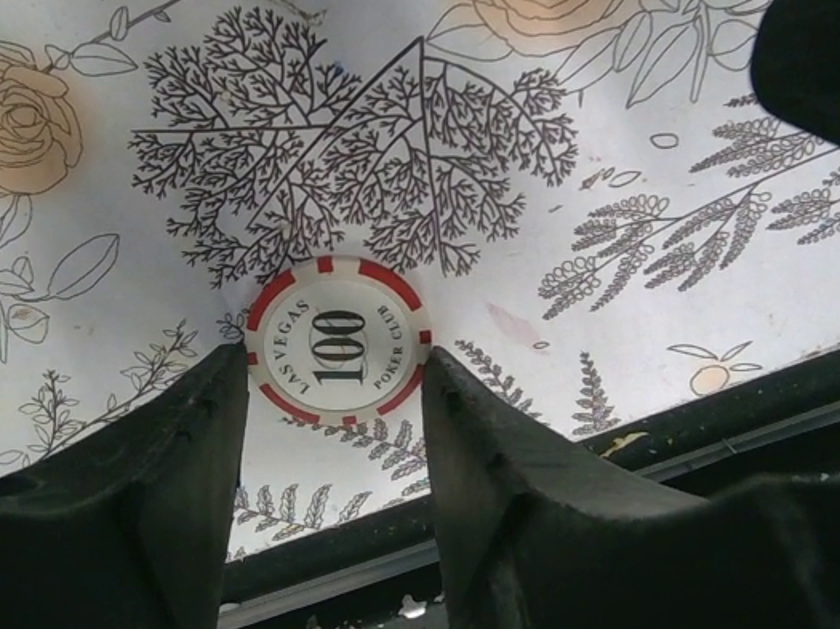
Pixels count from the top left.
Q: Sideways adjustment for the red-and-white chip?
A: 0.2cm to the right.
